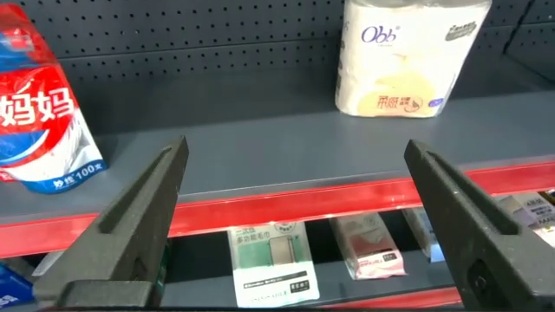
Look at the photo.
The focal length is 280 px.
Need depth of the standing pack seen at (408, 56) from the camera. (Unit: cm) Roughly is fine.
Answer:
34 cm
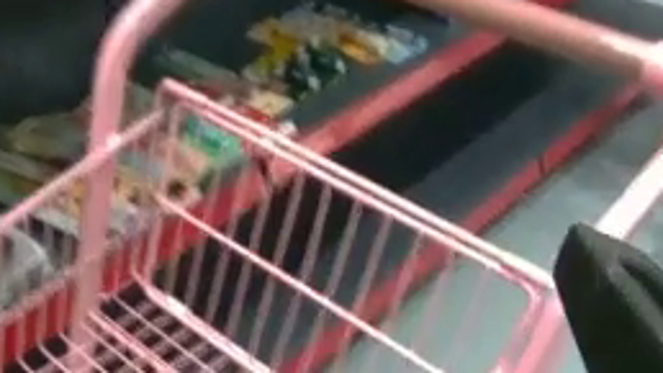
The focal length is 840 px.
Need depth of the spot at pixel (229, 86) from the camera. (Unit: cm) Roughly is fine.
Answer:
119 cm
